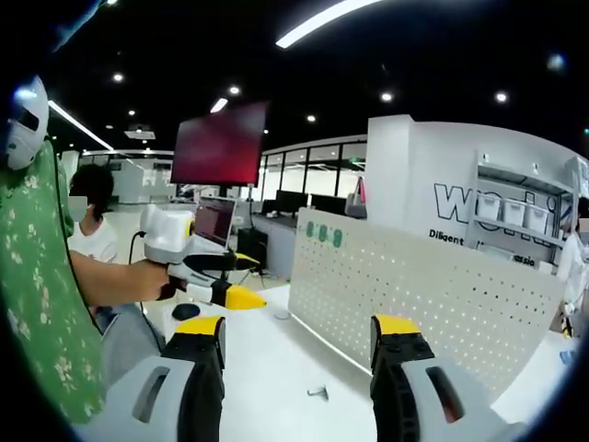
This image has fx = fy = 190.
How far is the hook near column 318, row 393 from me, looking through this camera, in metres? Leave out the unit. 0.317
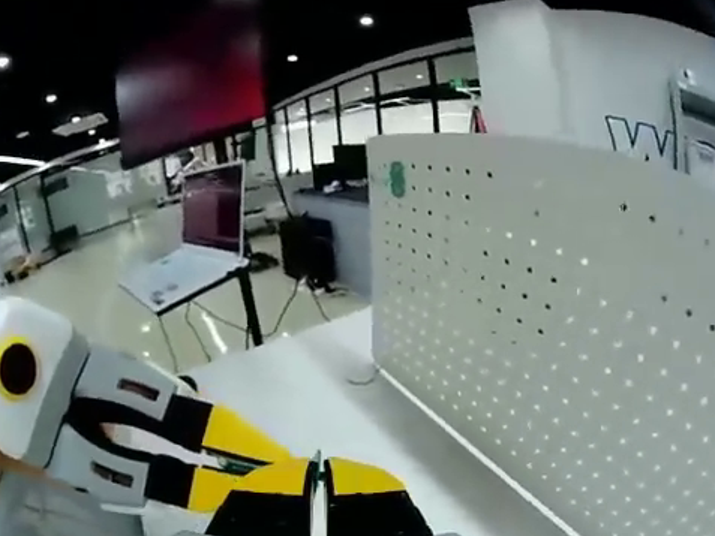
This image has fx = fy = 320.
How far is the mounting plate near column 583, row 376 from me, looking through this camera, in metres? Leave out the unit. 0.217
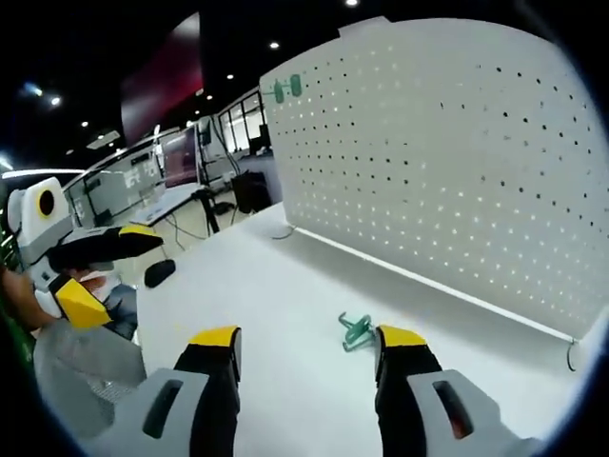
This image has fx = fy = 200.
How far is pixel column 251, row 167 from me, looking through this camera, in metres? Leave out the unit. 2.611
